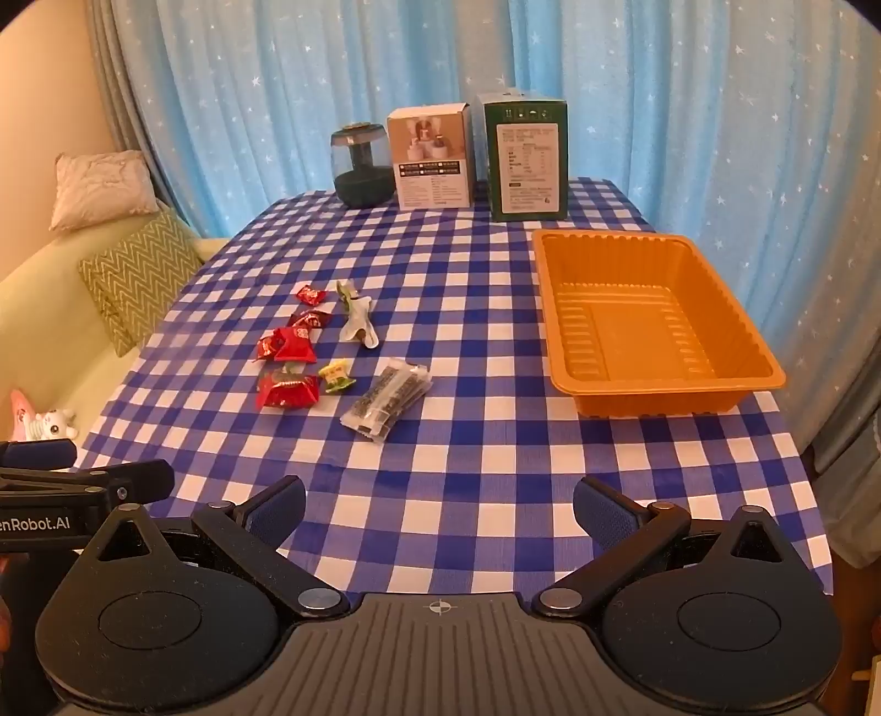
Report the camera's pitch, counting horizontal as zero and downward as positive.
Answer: approximately 42°
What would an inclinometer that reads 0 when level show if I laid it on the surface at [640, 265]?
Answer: approximately 74°
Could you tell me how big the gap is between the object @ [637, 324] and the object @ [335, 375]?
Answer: approximately 18.5 cm
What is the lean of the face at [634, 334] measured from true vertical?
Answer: approximately 89°
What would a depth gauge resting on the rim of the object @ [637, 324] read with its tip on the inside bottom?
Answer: approximately 6.5 cm
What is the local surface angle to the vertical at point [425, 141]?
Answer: approximately 3°
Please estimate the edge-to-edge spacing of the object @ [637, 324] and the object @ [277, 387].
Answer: approximately 21.3 cm
